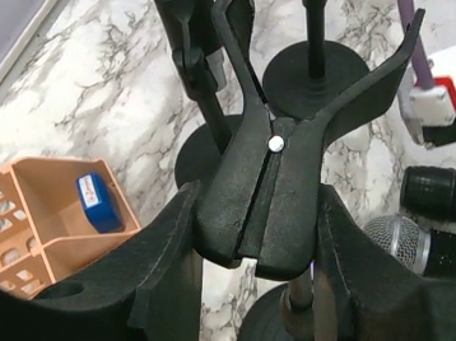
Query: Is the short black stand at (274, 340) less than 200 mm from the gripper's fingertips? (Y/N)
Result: N
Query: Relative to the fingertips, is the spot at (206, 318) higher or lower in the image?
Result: lower
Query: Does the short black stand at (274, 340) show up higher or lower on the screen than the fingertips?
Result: lower
